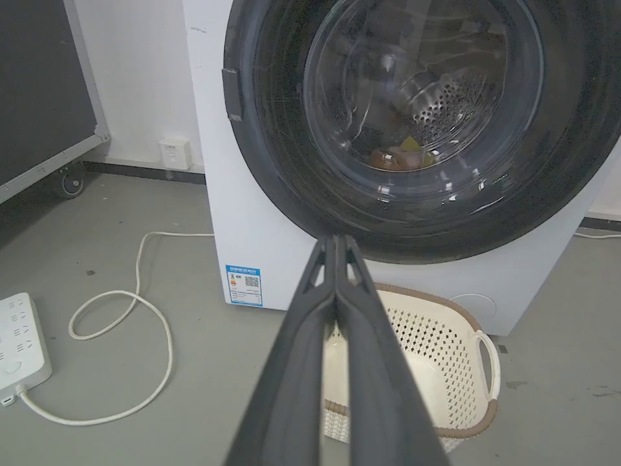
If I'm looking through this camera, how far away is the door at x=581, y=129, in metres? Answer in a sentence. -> It's 0.351 metres away.
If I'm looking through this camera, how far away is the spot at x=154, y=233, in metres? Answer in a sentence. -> It's 0.961 metres away.
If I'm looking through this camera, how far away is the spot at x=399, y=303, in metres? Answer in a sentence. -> It's 0.591 metres away.
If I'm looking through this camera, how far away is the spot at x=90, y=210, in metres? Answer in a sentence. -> It's 1.069 metres away.
